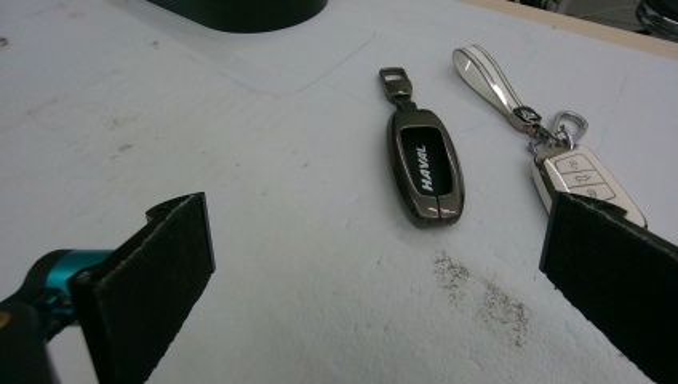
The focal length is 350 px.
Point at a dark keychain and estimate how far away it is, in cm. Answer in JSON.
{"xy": [424, 162], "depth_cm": 20.0}
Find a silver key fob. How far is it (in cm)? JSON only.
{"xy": [568, 170], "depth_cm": 19.4}
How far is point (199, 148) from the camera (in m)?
0.236
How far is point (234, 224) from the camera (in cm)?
19.6
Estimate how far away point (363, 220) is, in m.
0.195
